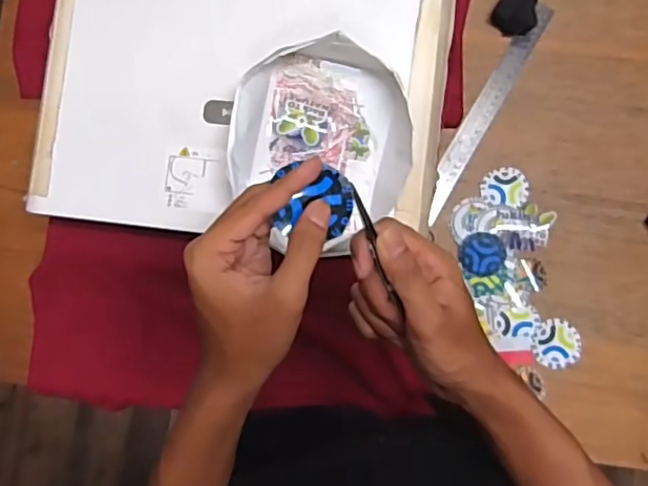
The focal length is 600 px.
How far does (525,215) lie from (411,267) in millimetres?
399

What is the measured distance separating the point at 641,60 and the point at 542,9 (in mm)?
129

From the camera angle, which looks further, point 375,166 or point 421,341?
point 375,166

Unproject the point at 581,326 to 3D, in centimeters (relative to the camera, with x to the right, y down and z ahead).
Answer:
(29.8, 9.6, 73.6)

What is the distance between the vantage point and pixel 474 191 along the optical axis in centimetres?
74.4

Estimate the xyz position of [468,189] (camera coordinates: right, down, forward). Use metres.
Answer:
(0.175, -0.066, 0.744)

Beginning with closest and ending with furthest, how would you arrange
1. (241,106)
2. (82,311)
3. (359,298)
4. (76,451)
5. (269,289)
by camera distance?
(269,289) < (359,298) < (241,106) < (82,311) < (76,451)

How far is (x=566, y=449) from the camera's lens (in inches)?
16.11

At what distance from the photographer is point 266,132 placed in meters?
0.571

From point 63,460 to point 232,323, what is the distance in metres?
1.425

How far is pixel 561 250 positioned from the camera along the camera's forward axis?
2.406ft

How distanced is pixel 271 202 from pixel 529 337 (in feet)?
1.579

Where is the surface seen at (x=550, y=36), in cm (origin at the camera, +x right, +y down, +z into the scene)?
(27.6, -25.4, 74.5)

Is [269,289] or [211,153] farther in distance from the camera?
[211,153]

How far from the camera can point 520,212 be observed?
29.01 inches

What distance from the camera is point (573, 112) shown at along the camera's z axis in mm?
739

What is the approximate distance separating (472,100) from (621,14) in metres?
0.202

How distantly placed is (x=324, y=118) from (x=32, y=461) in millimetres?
1402

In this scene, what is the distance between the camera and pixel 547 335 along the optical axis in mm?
736

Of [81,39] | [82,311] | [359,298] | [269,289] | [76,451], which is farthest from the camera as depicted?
[76,451]

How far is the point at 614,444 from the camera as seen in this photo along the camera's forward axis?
0.731m

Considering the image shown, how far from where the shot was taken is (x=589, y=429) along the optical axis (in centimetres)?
73.1

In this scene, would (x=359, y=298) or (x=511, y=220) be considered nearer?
(x=359, y=298)
